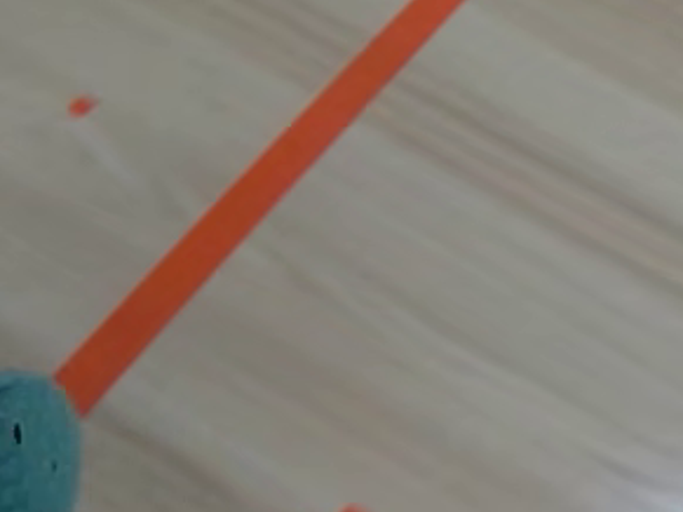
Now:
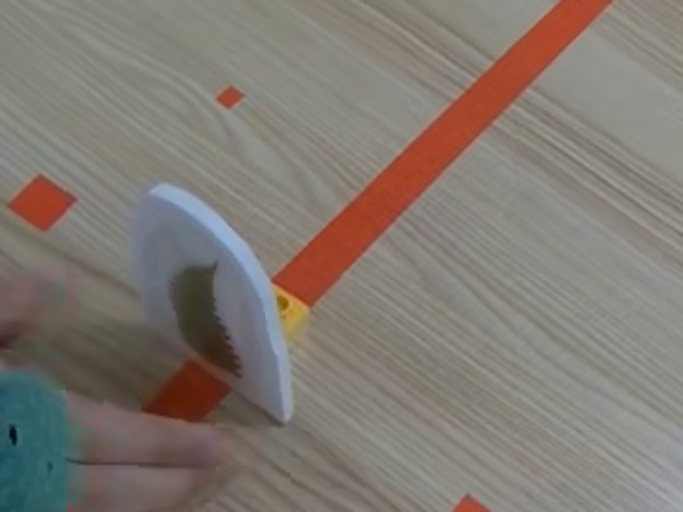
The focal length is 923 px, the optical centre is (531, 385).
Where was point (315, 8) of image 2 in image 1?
[171, 7]
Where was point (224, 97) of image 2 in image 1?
[74, 108]
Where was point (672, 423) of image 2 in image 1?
[575, 408]
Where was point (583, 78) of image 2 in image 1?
[462, 53]
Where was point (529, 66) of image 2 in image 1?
[403, 46]
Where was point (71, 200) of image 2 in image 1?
out of view
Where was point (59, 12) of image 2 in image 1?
out of view
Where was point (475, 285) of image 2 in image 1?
[351, 279]
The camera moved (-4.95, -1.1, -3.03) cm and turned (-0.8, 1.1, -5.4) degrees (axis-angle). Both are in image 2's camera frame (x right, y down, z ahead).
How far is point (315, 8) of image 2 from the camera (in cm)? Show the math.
Same point in image 1: (171, 7)
Lens distortion: small
Corrected for the turn = (171, 7) rotated by (0.8, -1.1, 5.4) degrees = (187, -45)
Disparity in x = 187 − 315 = -128 px
Pixels from centre = 187 − 531 = -344 px
Depth = (focal length × move right − pixels from centre × move ahead) ÷ disparity = (923 × (-4.95) − (-344) × (-3.03)) ÷ (-128) = (-4568.85 − 1042.32) ÷ (-128) = -5611.17 ÷ (-128) = 43.8 cm
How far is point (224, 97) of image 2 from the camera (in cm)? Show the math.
Same point in image 1: (74, 108)
Lens distortion: small
Corrected for the turn = (74, 108) rotated by (0.8, -1.1, 5.4) degrees = (79, 48)
Disparity in x = 79 − 224 = -145 px
Pixels from centre = 79 − 531 = -452 px
Depth = (focal length × move right − pixels from centre × move ahead) ÷ disparity = (923 × (-4.95) − (-452) × (-3.03)) ÷ (-145) = (-4568.85 − 1369.56) ÷ (-145) = -5938.41 ÷ (-145) = 41.0 cm
